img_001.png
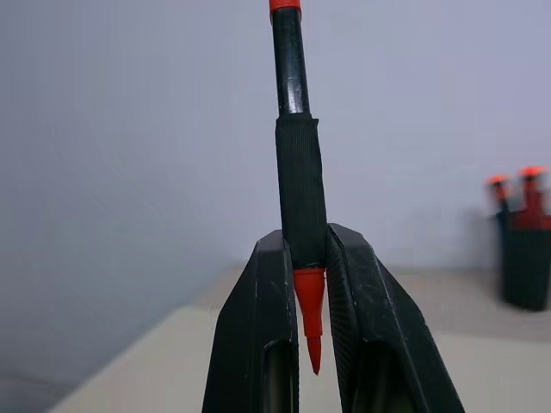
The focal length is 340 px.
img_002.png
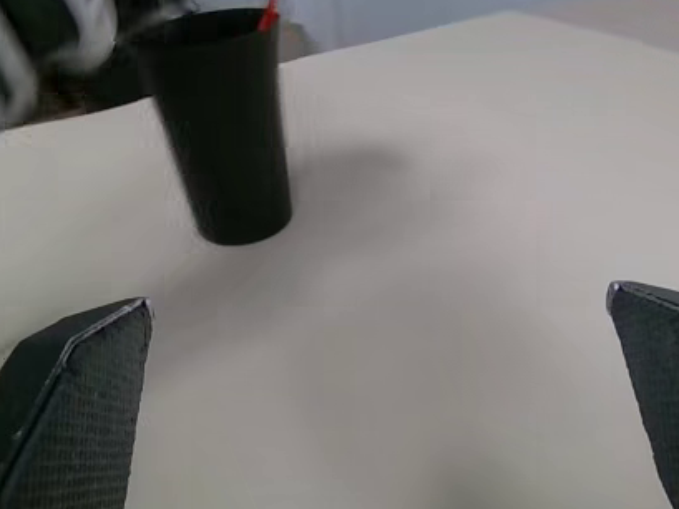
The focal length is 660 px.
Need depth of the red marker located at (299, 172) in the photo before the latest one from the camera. Approximately 101 millimetres.
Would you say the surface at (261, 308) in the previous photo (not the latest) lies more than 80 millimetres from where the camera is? No.
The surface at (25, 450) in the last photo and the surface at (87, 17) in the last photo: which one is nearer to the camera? The surface at (25, 450) in the last photo.
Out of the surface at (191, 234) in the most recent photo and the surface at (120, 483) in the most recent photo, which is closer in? The surface at (120, 483) in the most recent photo.
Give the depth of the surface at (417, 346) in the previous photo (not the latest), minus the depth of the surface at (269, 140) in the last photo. -309 millimetres.
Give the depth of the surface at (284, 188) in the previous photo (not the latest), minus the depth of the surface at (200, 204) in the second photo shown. -283 millimetres.
